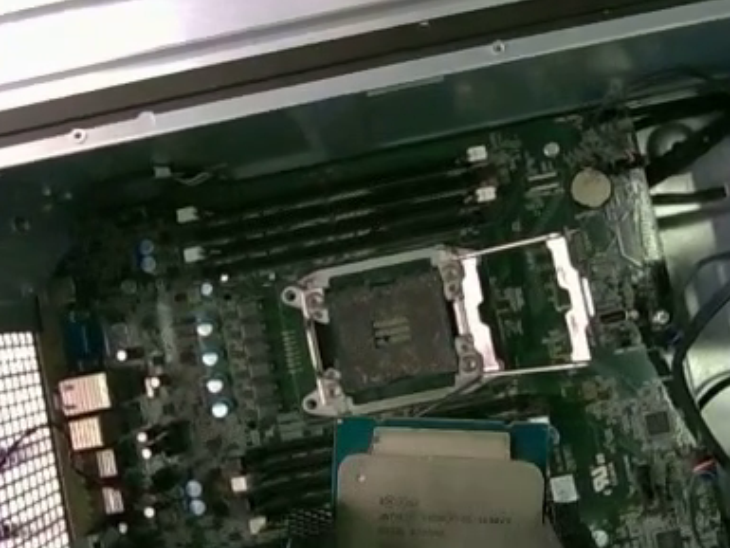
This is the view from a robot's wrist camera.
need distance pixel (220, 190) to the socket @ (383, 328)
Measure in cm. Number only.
10.9
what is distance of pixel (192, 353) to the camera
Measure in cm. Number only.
38.9
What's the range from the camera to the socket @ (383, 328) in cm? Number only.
38.3
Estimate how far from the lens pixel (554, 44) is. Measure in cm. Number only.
23.5
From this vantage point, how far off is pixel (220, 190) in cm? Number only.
38.6
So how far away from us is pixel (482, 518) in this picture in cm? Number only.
15.3
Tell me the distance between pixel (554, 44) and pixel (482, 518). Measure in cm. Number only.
15.1
